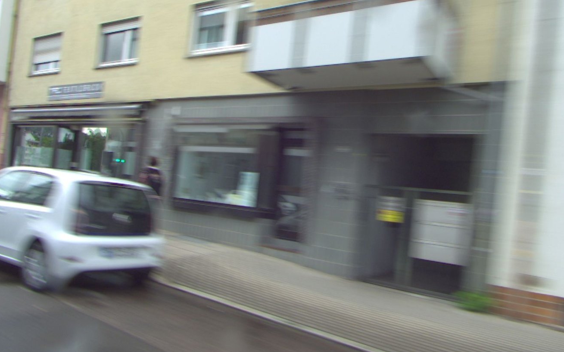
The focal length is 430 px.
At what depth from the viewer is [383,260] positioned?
9471 millimetres

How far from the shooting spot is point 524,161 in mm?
6326

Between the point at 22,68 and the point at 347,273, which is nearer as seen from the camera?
the point at 347,273

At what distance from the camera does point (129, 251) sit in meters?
5.73

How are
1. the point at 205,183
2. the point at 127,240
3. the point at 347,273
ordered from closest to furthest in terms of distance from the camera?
the point at 127,240
the point at 347,273
the point at 205,183

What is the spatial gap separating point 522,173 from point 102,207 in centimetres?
611

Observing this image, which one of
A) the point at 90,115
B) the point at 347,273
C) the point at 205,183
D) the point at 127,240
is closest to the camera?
the point at 127,240

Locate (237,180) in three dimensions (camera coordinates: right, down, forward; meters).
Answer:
(-1.32, 0.15, 12.88)

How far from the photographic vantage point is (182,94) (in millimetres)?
11083

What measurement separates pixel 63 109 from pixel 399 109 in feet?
36.3

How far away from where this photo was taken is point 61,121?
548 inches

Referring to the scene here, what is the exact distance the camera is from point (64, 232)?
5.30 metres

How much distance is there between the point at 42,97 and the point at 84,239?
11.8 meters

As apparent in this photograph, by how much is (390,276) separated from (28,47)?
14643 millimetres

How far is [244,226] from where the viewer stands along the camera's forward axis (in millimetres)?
9524

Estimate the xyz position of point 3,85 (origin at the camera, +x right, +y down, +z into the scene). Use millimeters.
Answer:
(-10326, -3220, 17046)

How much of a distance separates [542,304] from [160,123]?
9.55m

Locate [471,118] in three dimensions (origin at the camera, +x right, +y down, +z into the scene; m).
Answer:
(3.18, -0.93, 6.94)

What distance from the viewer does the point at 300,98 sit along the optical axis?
9017 millimetres

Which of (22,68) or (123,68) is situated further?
(22,68)

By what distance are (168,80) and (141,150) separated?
1945 millimetres

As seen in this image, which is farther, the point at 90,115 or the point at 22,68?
the point at 22,68

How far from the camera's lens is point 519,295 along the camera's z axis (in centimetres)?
598
